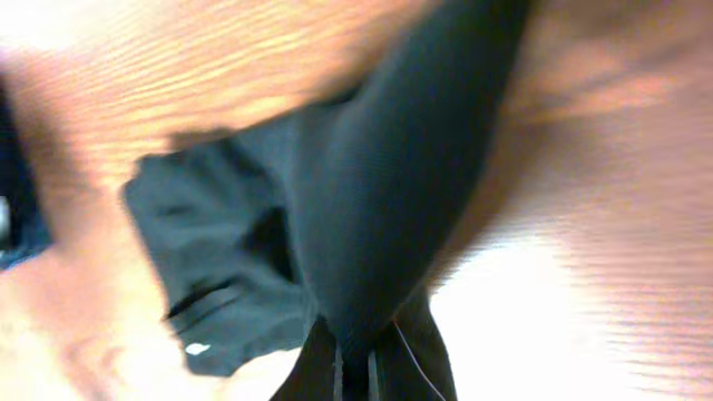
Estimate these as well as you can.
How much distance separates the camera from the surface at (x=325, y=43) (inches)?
9.3 in
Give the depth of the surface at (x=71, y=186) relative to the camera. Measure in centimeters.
41.6 cm
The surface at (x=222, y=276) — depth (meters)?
0.314 m
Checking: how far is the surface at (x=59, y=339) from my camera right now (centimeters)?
51.8 cm
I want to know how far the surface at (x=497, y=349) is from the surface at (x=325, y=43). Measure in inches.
8.8 in
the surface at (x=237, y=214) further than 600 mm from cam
no
